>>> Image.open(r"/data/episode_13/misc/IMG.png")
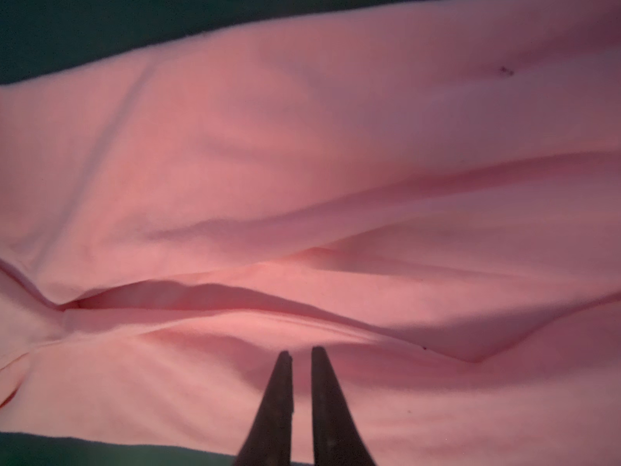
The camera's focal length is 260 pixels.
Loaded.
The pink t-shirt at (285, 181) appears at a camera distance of 11.4 cm.
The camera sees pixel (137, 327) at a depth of 13.6 cm.
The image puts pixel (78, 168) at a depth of 12.2 cm.
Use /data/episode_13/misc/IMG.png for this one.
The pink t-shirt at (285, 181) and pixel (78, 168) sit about 10.5 cm from each other.
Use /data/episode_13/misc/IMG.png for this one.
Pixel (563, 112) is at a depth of 9.7 cm.
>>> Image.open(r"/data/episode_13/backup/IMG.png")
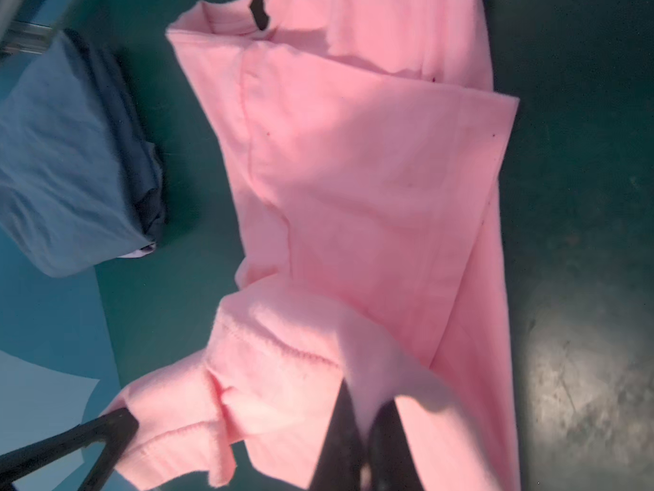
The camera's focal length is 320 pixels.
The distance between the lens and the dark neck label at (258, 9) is 19.9 cm.
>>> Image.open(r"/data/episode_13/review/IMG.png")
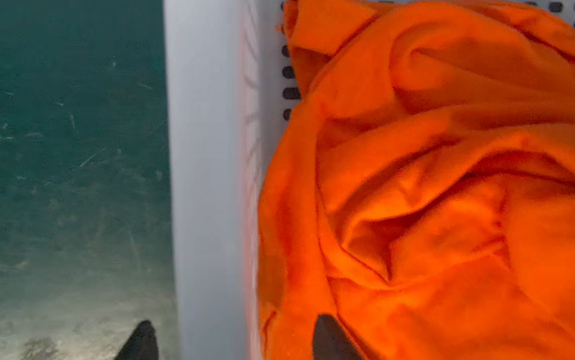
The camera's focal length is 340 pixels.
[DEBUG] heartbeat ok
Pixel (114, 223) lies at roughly 15.2 cm from the camera.
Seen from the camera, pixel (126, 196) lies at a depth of 15.2 cm.
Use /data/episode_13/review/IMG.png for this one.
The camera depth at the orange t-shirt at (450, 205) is 14.5 cm.
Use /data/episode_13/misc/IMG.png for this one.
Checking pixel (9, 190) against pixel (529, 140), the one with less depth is pixel (529, 140).
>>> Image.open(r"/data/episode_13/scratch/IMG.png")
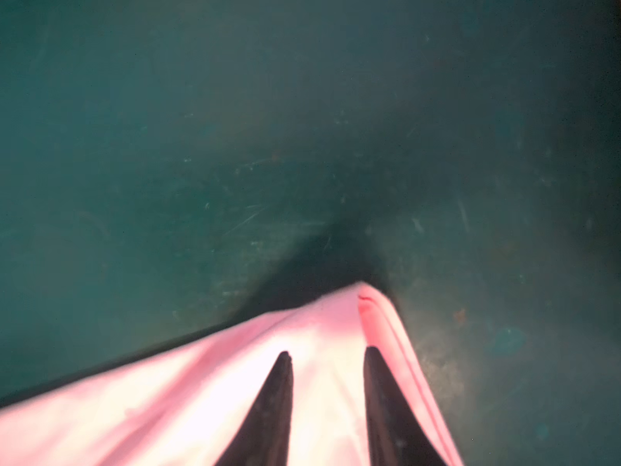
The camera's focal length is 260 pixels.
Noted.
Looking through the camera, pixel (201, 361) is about 16.3 cm away.
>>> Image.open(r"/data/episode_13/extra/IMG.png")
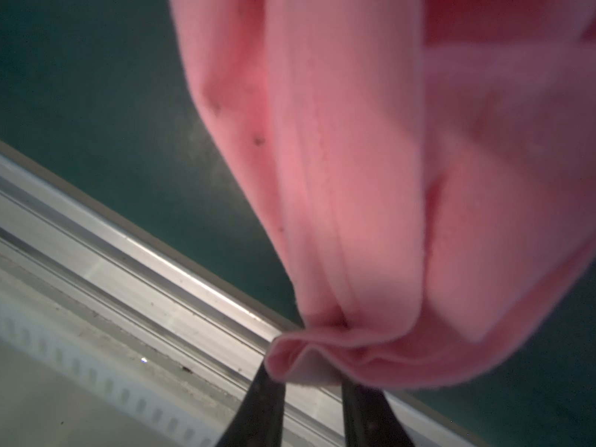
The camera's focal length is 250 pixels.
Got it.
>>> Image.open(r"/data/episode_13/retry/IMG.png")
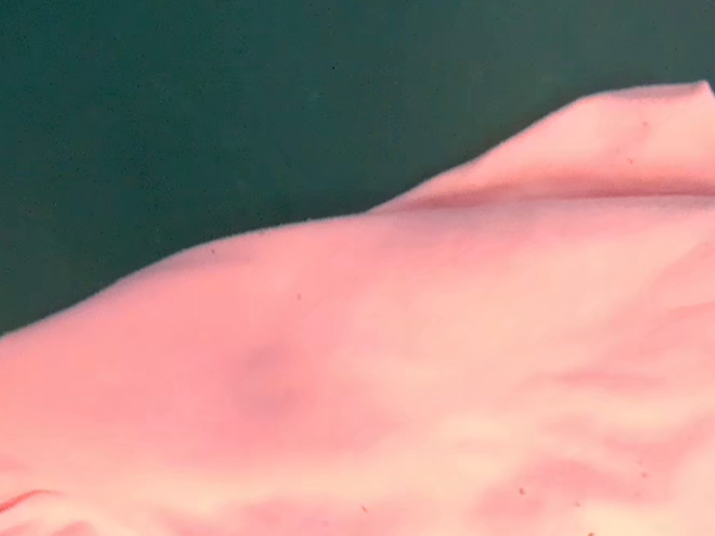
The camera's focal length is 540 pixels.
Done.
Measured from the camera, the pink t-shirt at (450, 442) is 19.5 cm away.
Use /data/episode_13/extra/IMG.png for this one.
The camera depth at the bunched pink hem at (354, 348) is 7.9 cm.
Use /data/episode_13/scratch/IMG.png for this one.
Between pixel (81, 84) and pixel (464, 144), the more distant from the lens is pixel (81, 84).
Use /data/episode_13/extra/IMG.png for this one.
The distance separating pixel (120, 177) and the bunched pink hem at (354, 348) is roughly 9.9 cm.
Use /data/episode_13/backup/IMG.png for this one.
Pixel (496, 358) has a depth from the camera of 16.6 cm.
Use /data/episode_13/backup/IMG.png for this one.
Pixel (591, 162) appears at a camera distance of 12.5 cm.
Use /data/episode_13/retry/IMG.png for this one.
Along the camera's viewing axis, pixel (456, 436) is 19.6 cm out.
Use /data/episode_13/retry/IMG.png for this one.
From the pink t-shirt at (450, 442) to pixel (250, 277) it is 9.0 cm.
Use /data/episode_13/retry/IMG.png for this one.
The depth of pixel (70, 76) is 19.4 cm.
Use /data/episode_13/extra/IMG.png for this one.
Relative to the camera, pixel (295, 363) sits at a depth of 7.9 cm.
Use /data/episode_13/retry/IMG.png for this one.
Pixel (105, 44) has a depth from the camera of 20.0 cm.
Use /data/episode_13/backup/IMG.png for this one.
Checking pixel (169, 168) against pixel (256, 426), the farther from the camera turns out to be pixel (169, 168).
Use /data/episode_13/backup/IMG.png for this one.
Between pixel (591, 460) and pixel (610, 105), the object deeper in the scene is pixel (591, 460).
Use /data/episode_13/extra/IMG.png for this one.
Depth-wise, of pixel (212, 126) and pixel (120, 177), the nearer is pixel (212, 126).
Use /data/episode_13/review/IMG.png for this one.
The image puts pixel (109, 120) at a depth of 14.4 cm.
